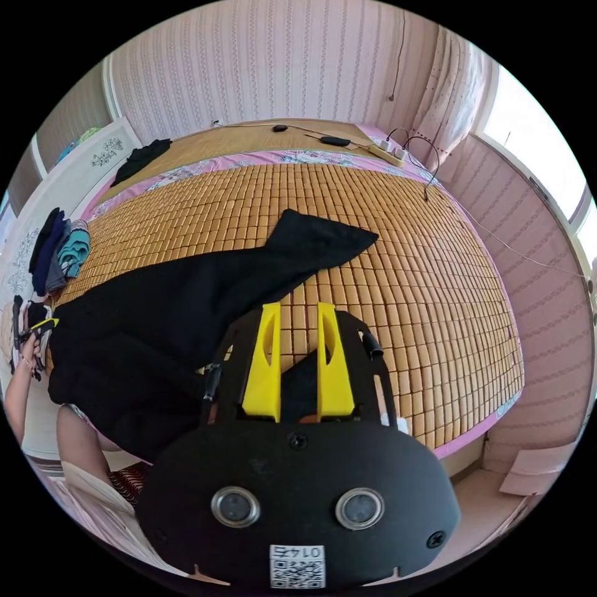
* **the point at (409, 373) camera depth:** 25.0 centimeters
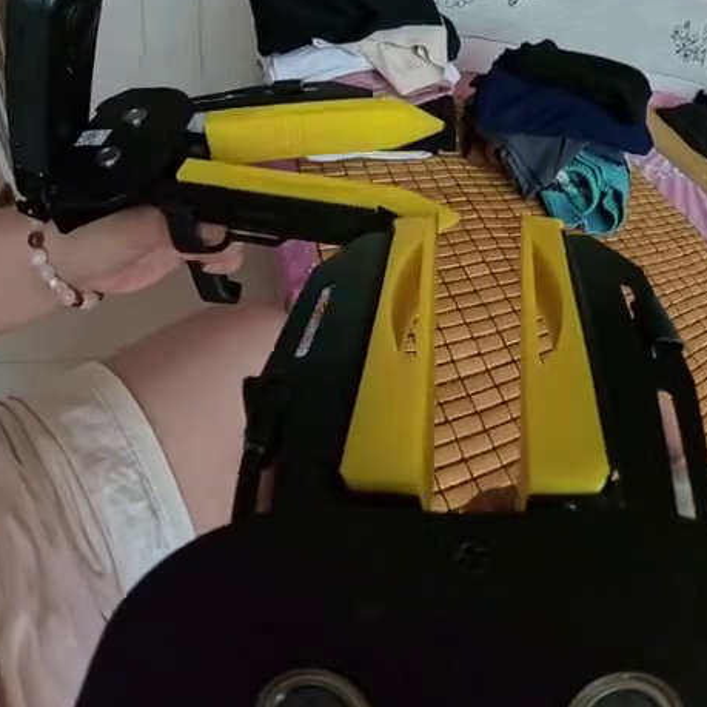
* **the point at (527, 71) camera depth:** 62.4 centimeters
